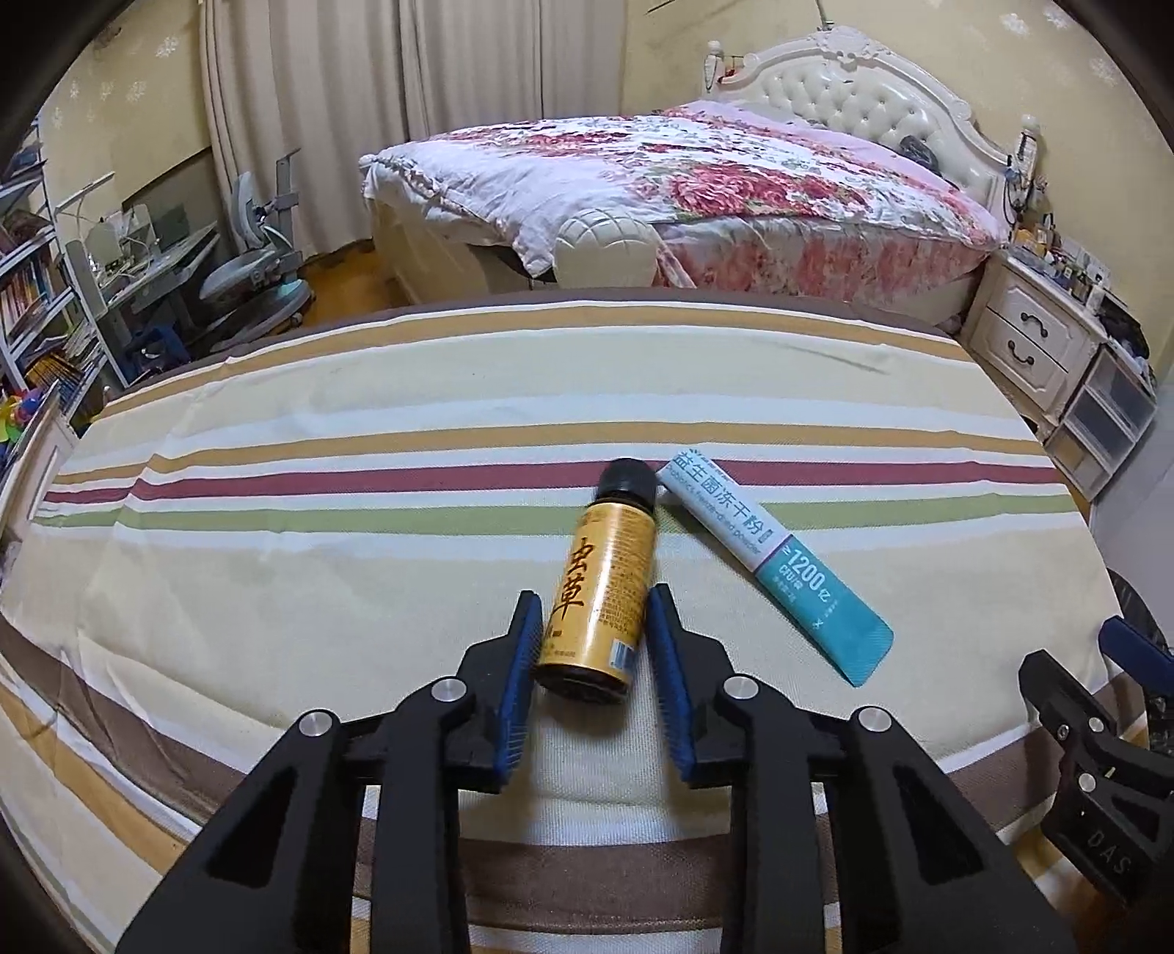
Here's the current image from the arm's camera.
Depth of the striped cloth @ 287,528 from the viewer (m)?
Approx. 0.145 meters.

Figure out whether the black cap @ 625,478 or the small yellow bottle @ 596,617 is nearer the camera.
The small yellow bottle.

Determine the physical width of the small yellow bottle @ 596,617. Answer in m.
Approx. 0.022 meters.

